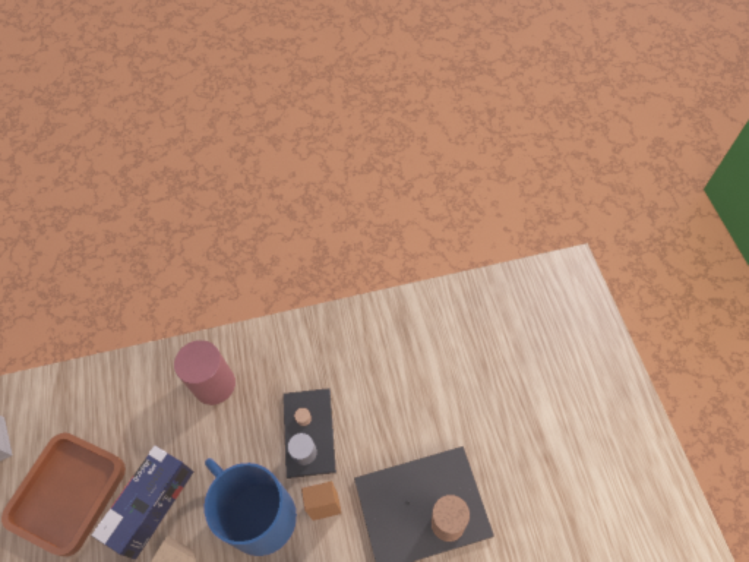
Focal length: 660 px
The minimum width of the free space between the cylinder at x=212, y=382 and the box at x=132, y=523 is 0.075 m.
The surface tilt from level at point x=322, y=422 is 0 deg.
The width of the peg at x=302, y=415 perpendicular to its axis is 0.018 m.
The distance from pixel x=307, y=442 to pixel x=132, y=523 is 0.211 m.
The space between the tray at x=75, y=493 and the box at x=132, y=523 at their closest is 0.026 m.
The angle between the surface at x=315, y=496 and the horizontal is 0 deg.
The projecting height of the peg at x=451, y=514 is 0.063 m.
